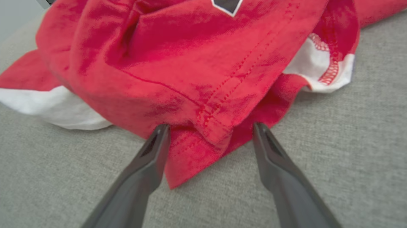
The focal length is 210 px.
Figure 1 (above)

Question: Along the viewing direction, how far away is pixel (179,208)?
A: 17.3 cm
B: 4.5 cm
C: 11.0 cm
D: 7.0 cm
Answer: C

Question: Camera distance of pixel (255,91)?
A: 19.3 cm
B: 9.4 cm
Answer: B

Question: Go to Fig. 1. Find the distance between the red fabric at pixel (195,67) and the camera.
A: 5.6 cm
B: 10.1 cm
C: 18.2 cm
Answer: B

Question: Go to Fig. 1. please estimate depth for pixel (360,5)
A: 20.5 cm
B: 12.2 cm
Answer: B

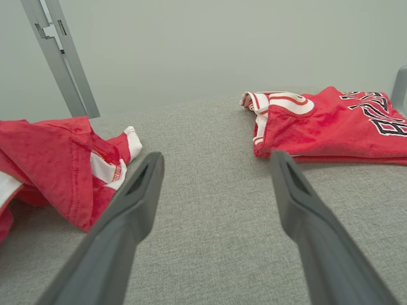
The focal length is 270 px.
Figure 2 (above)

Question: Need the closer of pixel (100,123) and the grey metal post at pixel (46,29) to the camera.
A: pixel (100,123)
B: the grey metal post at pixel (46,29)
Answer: A

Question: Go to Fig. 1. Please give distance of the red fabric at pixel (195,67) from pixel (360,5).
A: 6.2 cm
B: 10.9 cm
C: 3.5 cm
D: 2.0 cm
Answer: B

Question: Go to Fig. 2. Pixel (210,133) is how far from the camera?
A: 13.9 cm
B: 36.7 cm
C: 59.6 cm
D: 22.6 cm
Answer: B

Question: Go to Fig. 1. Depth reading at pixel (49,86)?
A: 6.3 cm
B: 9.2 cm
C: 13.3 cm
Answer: C

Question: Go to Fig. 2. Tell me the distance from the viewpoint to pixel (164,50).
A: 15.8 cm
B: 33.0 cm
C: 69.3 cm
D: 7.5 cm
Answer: C

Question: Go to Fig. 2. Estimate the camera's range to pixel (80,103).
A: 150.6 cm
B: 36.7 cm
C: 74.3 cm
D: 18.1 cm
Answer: C

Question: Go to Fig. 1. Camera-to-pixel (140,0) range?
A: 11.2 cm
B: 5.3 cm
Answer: A

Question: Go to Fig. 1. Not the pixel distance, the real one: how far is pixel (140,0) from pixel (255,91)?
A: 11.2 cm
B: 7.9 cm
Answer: B

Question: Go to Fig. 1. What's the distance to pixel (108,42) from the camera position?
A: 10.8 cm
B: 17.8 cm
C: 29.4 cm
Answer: A

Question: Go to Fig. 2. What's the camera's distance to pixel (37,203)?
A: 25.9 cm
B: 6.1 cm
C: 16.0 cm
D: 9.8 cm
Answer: A

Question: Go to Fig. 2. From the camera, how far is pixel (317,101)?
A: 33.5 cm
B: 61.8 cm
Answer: A

